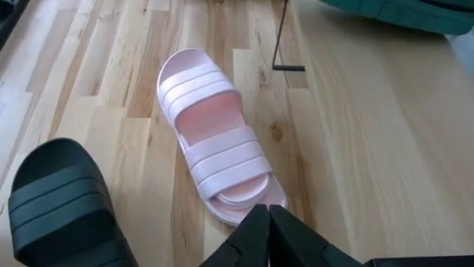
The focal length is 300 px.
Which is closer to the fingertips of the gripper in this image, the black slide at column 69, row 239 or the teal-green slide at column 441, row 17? the black slide
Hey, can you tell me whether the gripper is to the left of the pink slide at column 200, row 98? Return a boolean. false
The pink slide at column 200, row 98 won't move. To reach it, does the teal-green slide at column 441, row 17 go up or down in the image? down
